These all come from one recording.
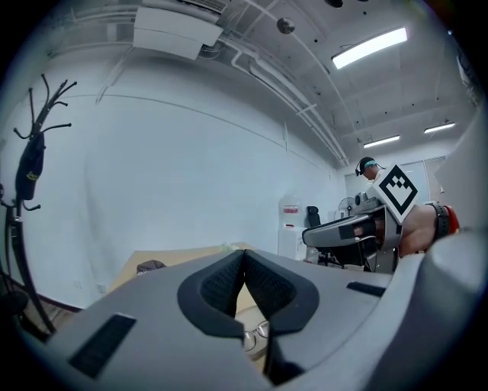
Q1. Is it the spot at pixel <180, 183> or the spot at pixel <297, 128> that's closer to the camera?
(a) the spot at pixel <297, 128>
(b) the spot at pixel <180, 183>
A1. b

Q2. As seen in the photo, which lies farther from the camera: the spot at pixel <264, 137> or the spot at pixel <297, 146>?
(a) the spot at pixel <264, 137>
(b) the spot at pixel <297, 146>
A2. b

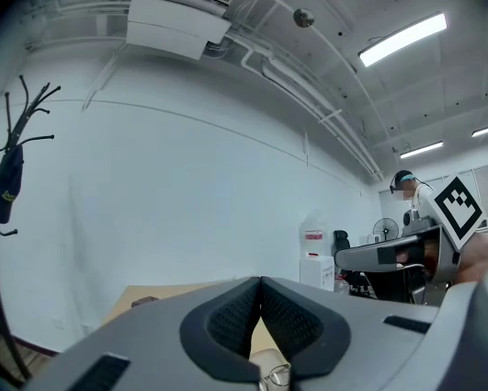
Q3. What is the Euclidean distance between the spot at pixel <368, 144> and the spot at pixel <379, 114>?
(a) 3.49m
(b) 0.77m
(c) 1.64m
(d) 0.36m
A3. c

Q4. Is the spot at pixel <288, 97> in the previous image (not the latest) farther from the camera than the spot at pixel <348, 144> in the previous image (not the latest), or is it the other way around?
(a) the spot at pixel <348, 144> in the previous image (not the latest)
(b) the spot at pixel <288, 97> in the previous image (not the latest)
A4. a

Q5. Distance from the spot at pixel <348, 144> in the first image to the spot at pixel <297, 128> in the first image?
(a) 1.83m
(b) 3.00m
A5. b

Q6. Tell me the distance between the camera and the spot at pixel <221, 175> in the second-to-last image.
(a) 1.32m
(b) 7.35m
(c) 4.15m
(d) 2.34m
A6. a

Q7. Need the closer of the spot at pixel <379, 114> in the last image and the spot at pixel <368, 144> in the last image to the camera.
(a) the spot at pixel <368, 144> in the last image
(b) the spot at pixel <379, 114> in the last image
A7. b

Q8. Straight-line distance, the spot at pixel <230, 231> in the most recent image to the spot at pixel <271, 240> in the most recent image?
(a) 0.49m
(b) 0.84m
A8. a

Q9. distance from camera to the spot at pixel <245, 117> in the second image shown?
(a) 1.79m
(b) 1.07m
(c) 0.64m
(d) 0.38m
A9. a

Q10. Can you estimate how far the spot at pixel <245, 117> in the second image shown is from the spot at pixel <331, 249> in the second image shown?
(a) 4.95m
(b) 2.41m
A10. b

